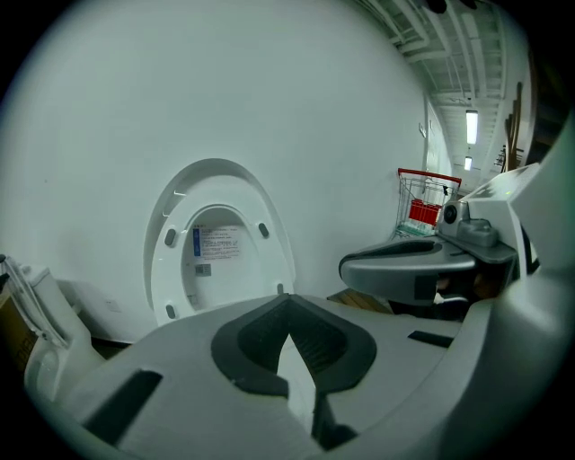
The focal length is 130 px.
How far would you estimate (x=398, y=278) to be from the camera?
0.070 metres

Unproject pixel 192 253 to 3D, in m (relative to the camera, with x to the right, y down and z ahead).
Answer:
(-0.270, 0.075, 0.334)

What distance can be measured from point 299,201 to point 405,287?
497 mm

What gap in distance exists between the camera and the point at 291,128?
432 mm

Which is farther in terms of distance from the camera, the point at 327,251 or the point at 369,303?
the point at 369,303

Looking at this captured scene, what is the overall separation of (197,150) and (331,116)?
1.789ft

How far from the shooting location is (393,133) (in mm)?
708

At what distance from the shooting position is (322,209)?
1.998 feet

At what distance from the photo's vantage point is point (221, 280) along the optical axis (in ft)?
1.255

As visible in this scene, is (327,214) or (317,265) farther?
(317,265)

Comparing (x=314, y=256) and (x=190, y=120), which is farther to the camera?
(x=314, y=256)

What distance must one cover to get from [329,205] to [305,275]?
382 mm

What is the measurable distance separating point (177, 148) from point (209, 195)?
0.201 metres

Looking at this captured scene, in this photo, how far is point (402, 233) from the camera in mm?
1013

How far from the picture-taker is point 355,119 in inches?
21.29

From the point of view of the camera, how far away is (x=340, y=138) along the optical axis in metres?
0.537

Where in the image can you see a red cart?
(426, 202)

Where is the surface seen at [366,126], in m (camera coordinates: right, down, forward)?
(0.421, -0.551, 0.581)
